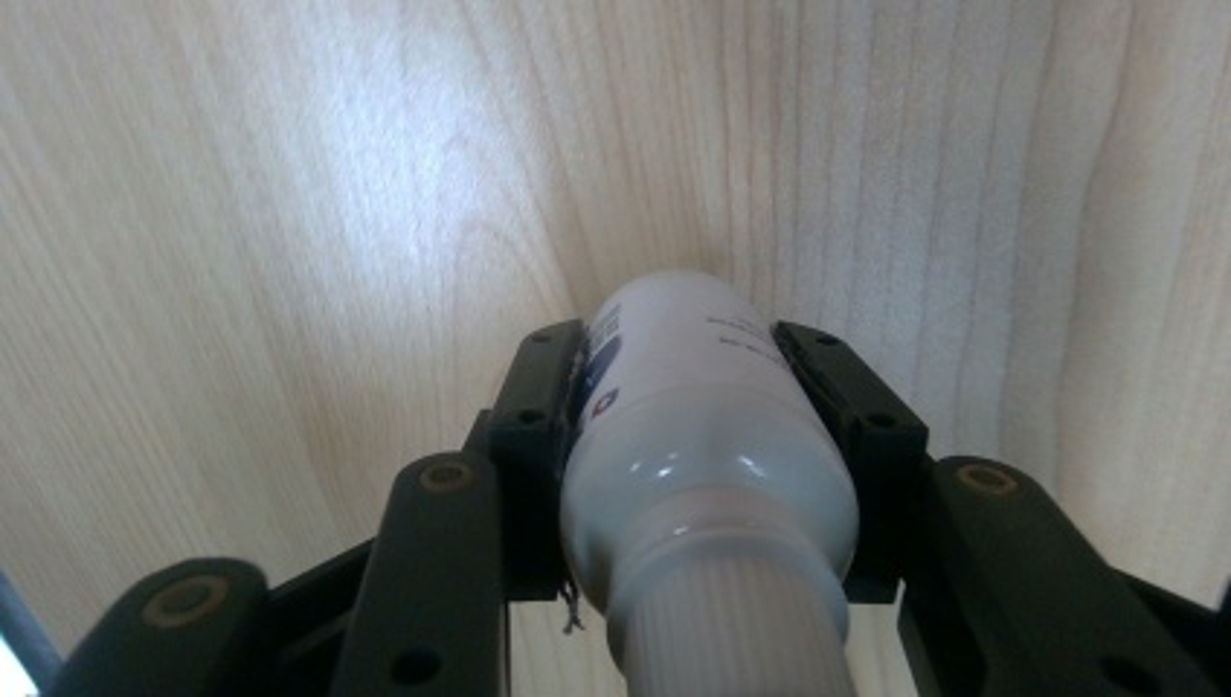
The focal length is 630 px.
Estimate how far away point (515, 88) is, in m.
0.106
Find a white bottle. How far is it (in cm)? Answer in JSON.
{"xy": [712, 515], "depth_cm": 6.0}
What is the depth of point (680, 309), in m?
0.084
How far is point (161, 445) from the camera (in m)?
0.132
